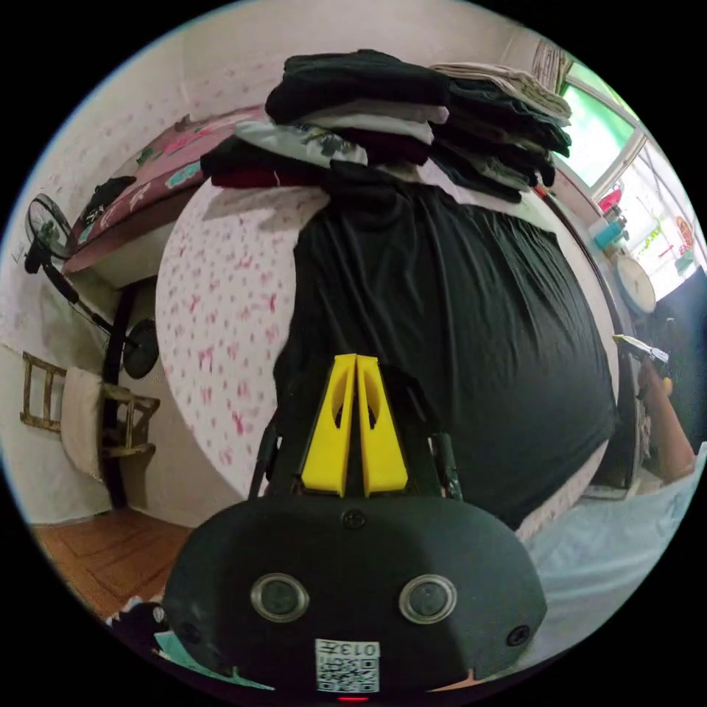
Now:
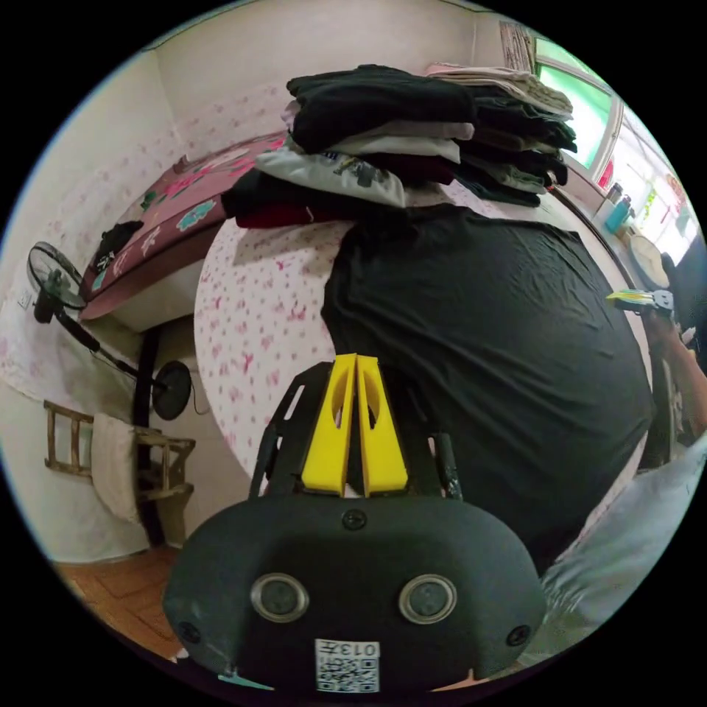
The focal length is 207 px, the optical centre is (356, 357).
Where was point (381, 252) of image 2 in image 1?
[333, 215]
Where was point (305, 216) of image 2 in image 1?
[273, 180]
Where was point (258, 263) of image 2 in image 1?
[224, 219]
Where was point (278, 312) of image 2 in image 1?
[229, 261]
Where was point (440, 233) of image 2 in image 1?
[398, 205]
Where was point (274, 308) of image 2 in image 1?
[227, 257]
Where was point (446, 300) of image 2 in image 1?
[385, 262]
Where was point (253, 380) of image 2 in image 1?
[197, 317]
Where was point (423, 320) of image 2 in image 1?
[356, 277]
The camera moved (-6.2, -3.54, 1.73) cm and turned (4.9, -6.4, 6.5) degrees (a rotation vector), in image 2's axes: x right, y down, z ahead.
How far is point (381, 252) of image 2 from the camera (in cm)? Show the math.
Match in image 1: (333, 215)
Lens distortion: too large to triangulate
Depth ≈ 27.4 cm
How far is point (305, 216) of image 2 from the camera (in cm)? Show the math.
Match in image 1: (273, 180)
Lens distortion: too large to triangulate
Depth ≈ 28.1 cm
